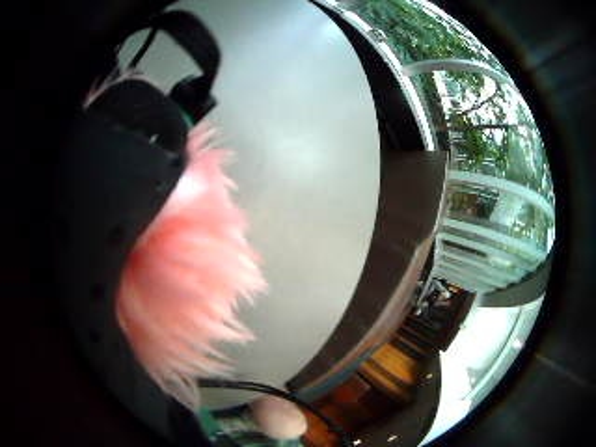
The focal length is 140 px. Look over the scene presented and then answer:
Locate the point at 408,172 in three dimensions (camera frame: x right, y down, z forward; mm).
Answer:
(660, -269, 717)

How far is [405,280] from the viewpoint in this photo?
452 millimetres

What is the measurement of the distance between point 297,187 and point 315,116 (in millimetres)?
53

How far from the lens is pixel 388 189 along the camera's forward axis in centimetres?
76.6

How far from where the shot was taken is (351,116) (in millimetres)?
100

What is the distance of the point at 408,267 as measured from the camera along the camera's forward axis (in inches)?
18.10

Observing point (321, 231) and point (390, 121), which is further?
point (390, 121)

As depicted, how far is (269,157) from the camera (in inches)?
3.03

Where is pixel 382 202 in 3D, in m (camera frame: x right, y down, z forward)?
(0.463, -0.078, 0.742)

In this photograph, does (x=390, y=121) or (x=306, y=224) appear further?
(x=390, y=121)

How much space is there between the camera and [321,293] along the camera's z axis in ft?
0.40

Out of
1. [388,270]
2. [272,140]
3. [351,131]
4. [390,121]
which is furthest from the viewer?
[390,121]

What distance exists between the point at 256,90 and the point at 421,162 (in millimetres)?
1023

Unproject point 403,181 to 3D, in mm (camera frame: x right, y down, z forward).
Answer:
(600, -202, 711)

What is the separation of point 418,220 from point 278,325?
0.70 meters

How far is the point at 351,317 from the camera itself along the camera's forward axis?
486 mm

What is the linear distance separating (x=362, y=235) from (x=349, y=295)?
7.4cm

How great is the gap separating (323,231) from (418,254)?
0.61m

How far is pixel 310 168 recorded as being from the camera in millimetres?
92

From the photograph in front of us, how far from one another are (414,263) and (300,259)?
610 mm

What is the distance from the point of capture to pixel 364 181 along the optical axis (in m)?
0.12

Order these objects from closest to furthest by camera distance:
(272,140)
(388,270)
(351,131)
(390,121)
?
(272,140) → (351,131) → (388,270) → (390,121)

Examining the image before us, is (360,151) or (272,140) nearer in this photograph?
(272,140)
